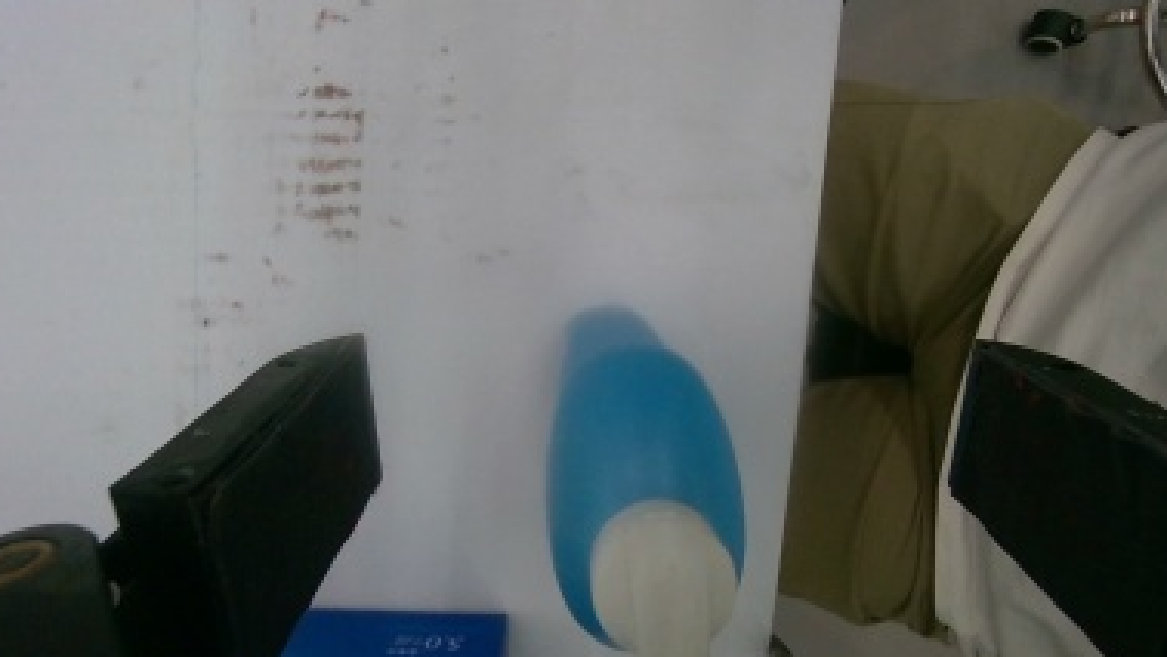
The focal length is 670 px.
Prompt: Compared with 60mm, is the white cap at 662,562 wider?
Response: no

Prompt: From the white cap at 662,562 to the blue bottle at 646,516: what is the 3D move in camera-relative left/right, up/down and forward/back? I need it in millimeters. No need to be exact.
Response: left: 3mm, up: 8mm and forward: 8mm

